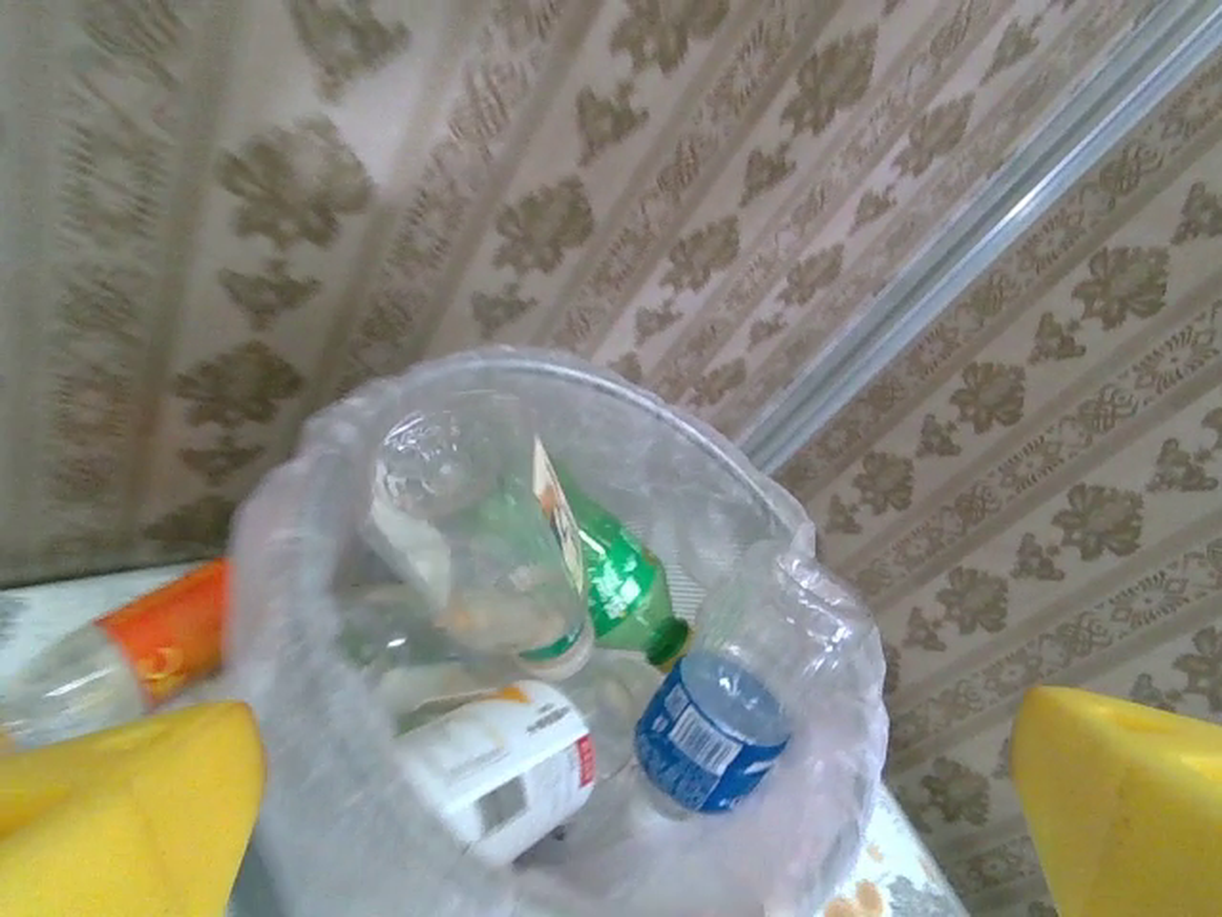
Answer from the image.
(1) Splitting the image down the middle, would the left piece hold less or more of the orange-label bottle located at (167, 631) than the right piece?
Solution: More.
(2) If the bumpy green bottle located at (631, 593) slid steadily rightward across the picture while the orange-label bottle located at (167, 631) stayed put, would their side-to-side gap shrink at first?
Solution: No.
